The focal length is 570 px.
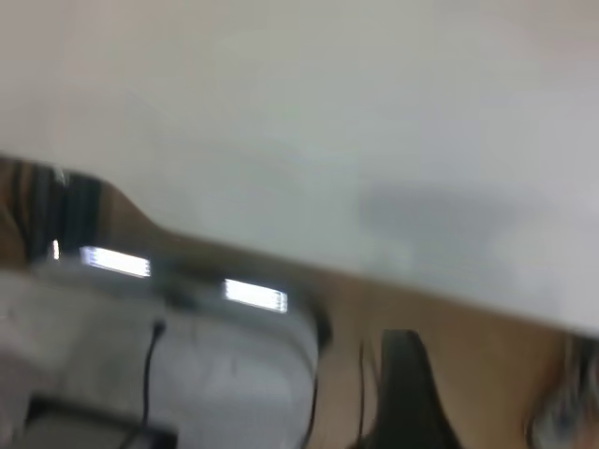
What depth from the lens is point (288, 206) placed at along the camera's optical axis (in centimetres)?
40.0

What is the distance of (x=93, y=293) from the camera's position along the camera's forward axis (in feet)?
1.356

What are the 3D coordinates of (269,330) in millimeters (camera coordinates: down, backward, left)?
(72, -405, 18)

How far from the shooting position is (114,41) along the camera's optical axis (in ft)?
1.309

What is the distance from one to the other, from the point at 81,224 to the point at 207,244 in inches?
3.61

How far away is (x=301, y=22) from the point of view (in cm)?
38.7

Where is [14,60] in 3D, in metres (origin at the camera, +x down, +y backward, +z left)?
(-0.120, -0.407, 0.198)

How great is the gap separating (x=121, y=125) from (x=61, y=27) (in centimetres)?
7.9

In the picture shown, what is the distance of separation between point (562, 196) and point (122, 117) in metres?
0.307

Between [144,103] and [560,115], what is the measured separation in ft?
0.925

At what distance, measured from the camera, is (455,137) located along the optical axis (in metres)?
0.387

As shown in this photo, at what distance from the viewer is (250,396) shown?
0.407 m

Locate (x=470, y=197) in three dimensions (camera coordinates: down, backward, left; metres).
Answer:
(-0.022, -0.391, -0.120)

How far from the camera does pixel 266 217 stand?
1.317ft

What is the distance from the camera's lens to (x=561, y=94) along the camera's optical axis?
379mm

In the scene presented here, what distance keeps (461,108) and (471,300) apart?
0.131 meters

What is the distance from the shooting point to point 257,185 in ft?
1.313

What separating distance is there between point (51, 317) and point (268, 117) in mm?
212
